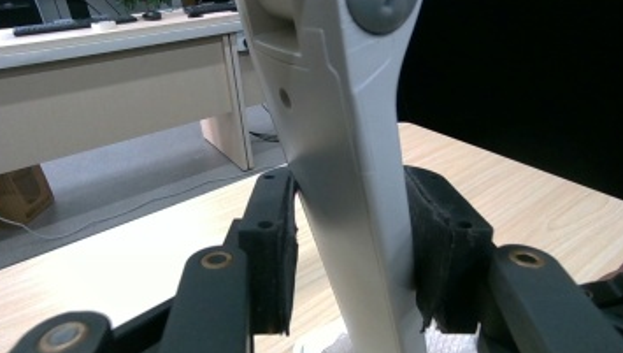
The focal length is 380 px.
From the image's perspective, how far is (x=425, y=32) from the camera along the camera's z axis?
1.40m

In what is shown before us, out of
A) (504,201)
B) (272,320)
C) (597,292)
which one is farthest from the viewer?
(504,201)

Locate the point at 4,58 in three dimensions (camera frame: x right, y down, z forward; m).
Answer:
(-0.989, -0.379, 1.227)

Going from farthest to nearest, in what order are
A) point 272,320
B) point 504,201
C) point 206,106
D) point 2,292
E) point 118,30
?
point 206,106, point 118,30, point 504,201, point 2,292, point 272,320

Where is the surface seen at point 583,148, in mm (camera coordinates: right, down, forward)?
(814, -84, 1116)

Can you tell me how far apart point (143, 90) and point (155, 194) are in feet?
1.79

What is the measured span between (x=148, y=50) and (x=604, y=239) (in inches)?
60.92

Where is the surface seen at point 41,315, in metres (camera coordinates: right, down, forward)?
(-0.268, 0.137, 0.381)

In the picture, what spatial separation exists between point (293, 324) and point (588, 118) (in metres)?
1.14

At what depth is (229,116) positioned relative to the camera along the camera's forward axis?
192.7 centimetres

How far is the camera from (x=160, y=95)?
1597mm

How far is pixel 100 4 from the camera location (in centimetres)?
399.9

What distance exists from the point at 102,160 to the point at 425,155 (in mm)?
2132

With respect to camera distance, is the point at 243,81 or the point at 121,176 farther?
the point at 121,176

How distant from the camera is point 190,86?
1650 millimetres

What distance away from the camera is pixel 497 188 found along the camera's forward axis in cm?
52.1

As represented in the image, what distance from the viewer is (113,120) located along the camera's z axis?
60.36 inches

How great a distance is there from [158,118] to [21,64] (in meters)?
0.50

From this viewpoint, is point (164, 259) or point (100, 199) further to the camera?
point (100, 199)

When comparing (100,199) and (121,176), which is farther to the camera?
(121,176)

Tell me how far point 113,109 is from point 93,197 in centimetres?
57.8

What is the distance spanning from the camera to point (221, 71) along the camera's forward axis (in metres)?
1.70

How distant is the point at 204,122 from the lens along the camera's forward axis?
90.30 inches
